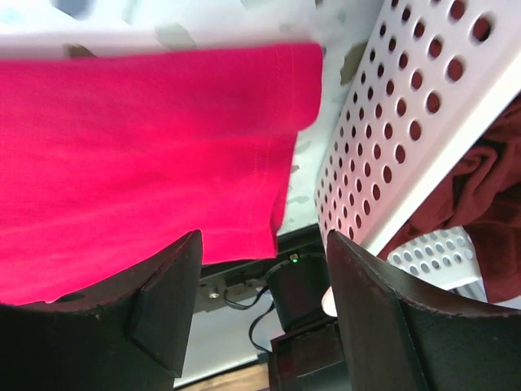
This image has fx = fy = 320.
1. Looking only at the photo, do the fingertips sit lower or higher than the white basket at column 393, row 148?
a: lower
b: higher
a
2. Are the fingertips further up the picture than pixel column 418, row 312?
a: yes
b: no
a
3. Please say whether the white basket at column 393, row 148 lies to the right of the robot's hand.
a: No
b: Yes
b
